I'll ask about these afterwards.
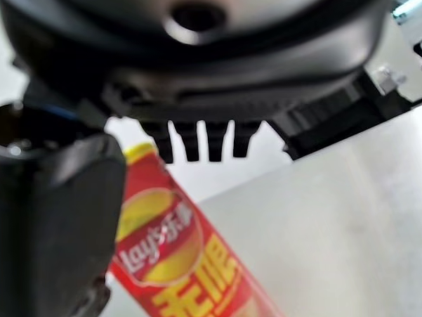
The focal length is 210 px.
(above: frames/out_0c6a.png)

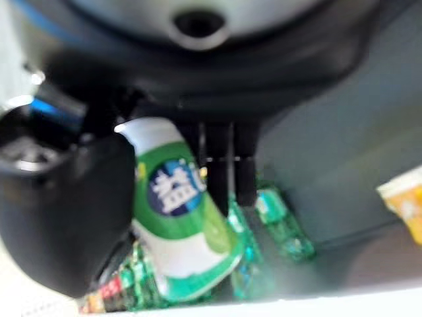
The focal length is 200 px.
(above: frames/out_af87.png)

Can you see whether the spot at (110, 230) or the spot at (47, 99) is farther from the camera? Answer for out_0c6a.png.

The spot at (110, 230) is more distant.

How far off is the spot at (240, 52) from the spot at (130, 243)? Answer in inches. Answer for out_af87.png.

It's about 2.9 inches.

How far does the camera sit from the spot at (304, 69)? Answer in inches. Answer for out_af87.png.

The depth is 2.1 inches.

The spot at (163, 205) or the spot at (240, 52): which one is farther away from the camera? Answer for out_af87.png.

That's the spot at (163, 205).

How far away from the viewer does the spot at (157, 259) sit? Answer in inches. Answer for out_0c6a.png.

Roughly 4.3 inches.

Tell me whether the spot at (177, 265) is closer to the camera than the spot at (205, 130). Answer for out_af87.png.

yes

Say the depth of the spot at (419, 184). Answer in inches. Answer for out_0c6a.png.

About 8.8 inches.

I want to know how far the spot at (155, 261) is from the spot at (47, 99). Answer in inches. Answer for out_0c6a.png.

Around 3.5 inches.

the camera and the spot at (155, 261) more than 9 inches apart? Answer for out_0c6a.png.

no

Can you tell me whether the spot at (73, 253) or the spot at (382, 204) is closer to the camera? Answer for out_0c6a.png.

The spot at (73, 253).

